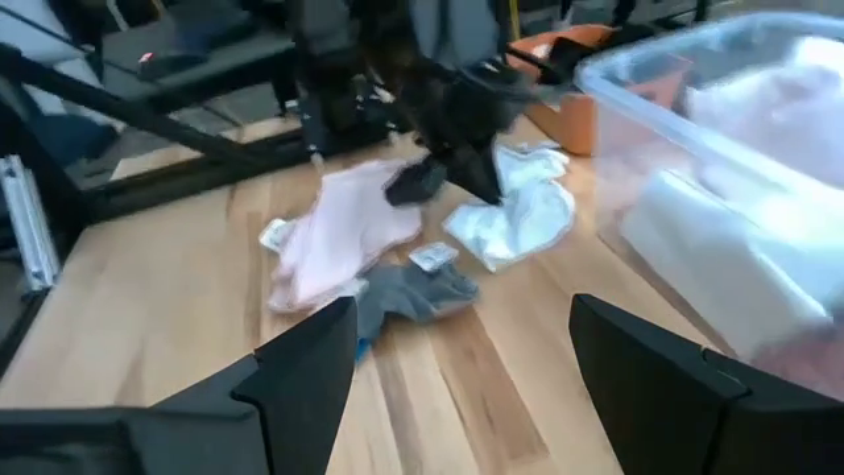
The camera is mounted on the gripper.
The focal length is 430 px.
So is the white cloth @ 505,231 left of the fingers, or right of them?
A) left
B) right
B) right
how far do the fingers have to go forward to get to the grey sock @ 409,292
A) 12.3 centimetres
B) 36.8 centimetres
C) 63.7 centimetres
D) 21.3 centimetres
D) 21.3 centimetres
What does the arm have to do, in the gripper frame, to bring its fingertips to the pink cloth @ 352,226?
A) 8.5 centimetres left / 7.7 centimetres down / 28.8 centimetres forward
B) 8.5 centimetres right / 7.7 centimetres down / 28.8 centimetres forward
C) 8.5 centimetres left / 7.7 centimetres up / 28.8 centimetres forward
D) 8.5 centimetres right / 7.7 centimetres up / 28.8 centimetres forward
A) 8.5 centimetres left / 7.7 centimetres down / 28.8 centimetres forward
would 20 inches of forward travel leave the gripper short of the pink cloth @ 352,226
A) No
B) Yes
A) No
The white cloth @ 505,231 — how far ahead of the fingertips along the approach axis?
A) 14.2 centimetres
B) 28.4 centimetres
B) 28.4 centimetres
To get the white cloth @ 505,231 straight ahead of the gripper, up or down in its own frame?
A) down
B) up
A) down
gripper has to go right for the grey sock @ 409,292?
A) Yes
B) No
B) No
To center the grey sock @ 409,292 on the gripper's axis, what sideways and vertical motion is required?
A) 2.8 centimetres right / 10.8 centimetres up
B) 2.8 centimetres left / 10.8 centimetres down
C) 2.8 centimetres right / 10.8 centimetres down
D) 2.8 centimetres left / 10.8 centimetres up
B) 2.8 centimetres left / 10.8 centimetres down
